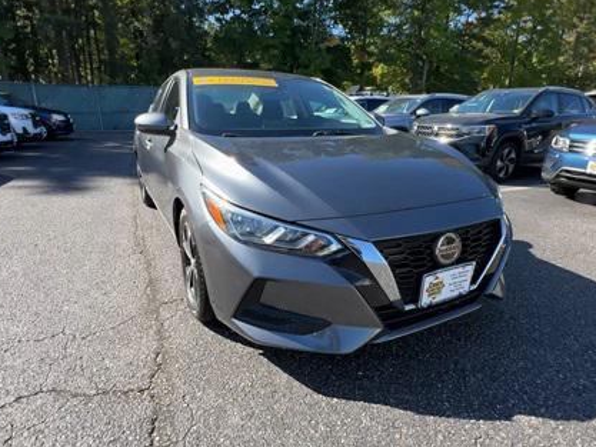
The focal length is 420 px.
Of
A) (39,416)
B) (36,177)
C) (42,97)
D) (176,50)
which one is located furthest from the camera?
(176,50)

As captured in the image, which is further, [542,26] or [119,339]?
[542,26]

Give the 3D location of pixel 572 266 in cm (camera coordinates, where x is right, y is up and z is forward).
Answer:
(228, -36, 345)

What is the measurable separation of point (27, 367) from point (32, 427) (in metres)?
0.48

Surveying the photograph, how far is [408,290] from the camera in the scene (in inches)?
75.0

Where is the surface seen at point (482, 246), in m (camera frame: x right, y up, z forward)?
(0.95, -0.12, 2.13)

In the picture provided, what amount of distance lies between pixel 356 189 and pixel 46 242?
332cm

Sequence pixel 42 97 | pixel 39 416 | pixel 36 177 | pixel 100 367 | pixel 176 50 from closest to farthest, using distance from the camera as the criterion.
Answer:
1. pixel 39 416
2. pixel 100 367
3. pixel 36 177
4. pixel 42 97
5. pixel 176 50

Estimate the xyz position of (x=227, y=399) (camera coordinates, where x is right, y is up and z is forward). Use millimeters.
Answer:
(-328, -825, 1948)

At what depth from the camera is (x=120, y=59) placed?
2567 cm

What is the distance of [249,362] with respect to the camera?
7.24 feet

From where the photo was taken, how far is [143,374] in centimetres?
211

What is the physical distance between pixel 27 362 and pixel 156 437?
0.97 m

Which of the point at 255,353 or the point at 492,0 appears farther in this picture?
the point at 492,0

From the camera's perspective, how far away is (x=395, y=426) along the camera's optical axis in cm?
180

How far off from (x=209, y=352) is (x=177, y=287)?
903mm

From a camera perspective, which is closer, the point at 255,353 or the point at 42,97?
the point at 255,353

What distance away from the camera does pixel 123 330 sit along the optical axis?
2.51 m

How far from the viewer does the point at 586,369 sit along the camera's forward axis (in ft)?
7.04

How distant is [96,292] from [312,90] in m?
2.37

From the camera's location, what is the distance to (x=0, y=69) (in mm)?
23081

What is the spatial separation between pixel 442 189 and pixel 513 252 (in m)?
2.04

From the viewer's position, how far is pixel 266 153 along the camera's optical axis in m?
2.39
